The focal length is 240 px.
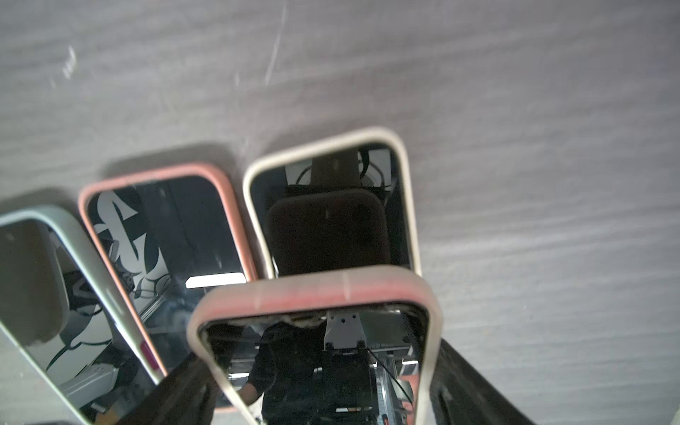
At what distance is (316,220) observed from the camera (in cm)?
11.8

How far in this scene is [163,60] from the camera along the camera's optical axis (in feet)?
0.341

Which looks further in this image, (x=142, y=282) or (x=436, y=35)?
(x=142, y=282)

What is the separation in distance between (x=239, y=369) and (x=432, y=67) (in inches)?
5.24

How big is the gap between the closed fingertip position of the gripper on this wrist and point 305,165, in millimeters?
75

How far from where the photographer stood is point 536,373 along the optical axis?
152mm

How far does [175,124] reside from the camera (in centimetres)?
11.2

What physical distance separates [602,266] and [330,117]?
0.162 metres

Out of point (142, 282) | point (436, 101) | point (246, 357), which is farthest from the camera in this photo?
point (142, 282)

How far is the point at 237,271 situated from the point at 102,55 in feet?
0.360

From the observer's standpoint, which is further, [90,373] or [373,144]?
[90,373]

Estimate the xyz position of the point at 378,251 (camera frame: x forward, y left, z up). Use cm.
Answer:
(12.2, -2.4, -1.8)

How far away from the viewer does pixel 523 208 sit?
11.9cm

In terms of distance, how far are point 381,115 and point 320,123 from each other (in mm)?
28

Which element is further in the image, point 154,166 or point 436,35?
point 154,166

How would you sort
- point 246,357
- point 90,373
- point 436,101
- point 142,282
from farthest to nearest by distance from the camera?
point 90,373 > point 142,282 > point 436,101 > point 246,357

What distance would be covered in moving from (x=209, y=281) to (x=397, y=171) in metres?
0.116

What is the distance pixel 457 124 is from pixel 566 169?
5.7cm

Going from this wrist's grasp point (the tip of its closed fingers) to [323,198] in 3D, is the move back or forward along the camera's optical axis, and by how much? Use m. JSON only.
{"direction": "forward", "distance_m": 0.020}

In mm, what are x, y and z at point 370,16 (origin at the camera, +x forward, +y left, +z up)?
(97, -16, 75)

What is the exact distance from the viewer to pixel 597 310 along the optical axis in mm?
136

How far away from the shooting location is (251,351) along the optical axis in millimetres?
81

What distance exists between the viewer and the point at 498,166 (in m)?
0.113

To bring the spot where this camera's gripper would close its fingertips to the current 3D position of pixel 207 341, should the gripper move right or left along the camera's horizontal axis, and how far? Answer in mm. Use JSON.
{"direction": "left", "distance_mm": 37}

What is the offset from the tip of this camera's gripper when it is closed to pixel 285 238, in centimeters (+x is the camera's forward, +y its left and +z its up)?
(2.7, 2.4, 3.8)

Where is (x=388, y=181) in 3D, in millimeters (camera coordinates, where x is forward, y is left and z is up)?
(114, -27, 14)

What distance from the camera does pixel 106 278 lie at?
13.4 centimetres
